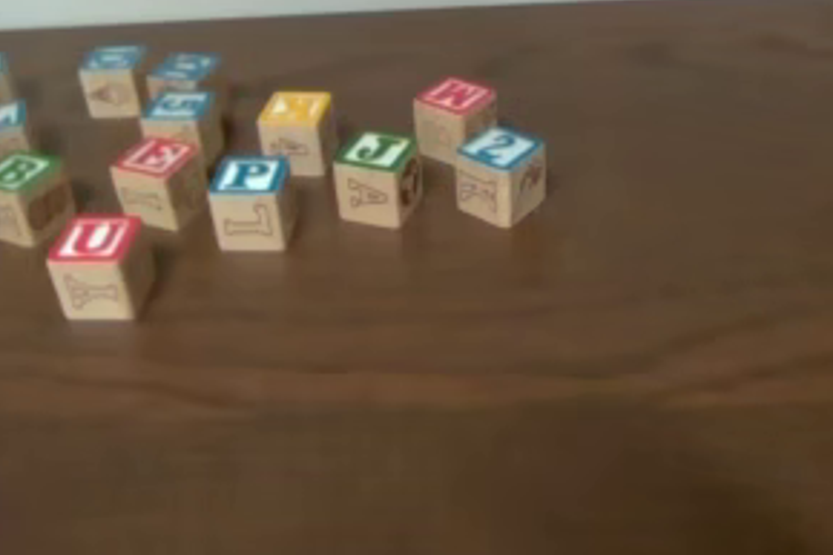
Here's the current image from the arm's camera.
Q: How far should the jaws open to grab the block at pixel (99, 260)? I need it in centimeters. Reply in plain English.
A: To grasp the block at pixel (99, 260), the gripper must open about 4.0 cm.
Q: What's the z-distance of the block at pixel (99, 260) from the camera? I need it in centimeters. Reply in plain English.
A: The block at pixel (99, 260) is at a depth of 35.9 cm.
